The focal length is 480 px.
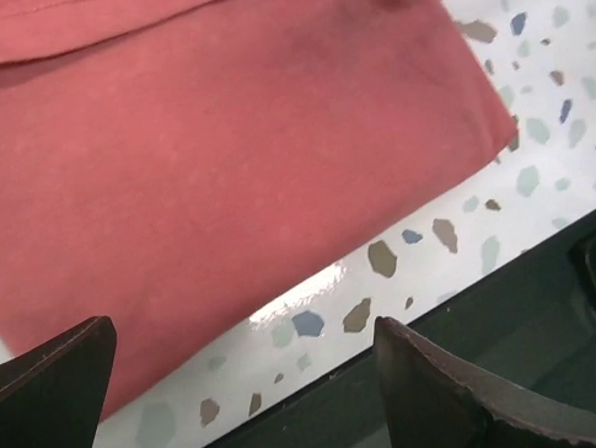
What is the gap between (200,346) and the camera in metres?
0.186

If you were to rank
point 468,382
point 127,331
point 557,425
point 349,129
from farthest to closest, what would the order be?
point 349,129 > point 127,331 > point 468,382 > point 557,425

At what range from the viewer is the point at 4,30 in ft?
0.547

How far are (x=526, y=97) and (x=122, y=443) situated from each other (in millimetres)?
275

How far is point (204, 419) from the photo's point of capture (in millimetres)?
193

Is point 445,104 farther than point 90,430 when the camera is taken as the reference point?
Yes

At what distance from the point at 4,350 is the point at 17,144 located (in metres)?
0.075

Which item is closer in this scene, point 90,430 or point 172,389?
point 90,430

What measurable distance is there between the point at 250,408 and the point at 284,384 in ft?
0.060

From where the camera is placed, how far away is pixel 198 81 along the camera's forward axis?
7.51 inches

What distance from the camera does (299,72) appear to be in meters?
0.208

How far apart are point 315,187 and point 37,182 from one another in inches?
4.18

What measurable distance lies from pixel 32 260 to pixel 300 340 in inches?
4.52

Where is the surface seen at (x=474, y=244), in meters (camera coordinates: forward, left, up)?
(0.259, -0.093, -0.011)

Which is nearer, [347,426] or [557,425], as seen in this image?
[557,425]

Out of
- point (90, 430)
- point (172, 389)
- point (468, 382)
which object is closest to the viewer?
point (468, 382)

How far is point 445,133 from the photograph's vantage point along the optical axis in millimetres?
234

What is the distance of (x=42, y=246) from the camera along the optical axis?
0.163 m

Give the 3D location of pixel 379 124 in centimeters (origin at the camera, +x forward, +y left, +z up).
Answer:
(21.9, -3.6, 4.4)

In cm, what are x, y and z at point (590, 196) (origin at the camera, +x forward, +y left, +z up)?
(29.6, -17.4, 1.6)

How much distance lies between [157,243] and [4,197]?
0.055m

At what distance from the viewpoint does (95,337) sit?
0.424 ft

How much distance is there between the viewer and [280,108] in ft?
0.664
